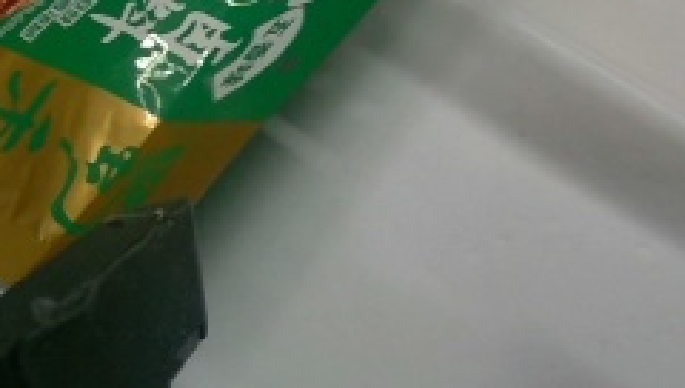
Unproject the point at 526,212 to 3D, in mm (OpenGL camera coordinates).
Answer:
(50, -5, -163)

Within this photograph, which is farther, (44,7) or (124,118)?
(44,7)

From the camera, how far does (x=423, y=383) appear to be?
0.471ft

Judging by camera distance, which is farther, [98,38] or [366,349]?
[98,38]

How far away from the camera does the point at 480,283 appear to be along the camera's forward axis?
0.506ft

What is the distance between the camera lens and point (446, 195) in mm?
171

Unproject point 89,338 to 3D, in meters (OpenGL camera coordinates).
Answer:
(-0.025, -0.015, -0.068)

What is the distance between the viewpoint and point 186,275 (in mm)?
86

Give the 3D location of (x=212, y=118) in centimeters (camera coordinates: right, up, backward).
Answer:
(-3.4, 2.1, -17.5)

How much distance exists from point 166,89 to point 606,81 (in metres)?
0.135

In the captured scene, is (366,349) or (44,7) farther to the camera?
(44,7)

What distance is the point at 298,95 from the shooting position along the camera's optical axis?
203mm

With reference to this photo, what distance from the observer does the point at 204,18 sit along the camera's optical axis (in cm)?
21.4

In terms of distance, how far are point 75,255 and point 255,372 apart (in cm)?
8.6

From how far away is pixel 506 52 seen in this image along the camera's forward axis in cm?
19.8

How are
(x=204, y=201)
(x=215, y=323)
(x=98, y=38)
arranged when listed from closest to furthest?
(x=215, y=323) → (x=204, y=201) → (x=98, y=38)

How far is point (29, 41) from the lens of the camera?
0.719ft

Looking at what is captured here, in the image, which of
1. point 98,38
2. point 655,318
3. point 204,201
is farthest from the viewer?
point 98,38

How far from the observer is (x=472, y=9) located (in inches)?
8.38

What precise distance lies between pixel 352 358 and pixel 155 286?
8.0 cm

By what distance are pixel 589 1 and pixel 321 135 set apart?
0.088m

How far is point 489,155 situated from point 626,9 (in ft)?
0.180

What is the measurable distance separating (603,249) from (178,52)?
0.143 meters
